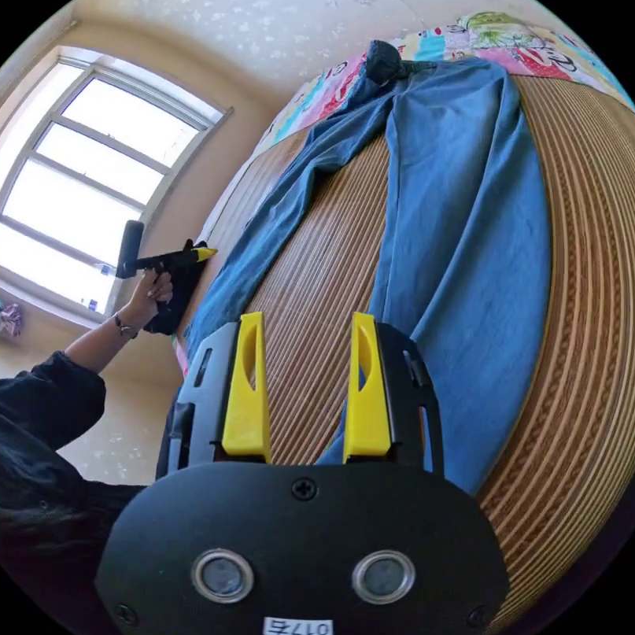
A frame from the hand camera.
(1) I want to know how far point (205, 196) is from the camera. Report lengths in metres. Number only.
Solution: 1.251
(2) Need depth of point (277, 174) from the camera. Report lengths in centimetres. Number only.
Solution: 59.1
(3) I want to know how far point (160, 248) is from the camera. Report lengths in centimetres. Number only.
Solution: 117.6
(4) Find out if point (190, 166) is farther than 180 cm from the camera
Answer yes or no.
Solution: No.
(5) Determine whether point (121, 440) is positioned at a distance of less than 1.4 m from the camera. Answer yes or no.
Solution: Yes.
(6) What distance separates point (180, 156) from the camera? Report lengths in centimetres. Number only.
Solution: 115.1
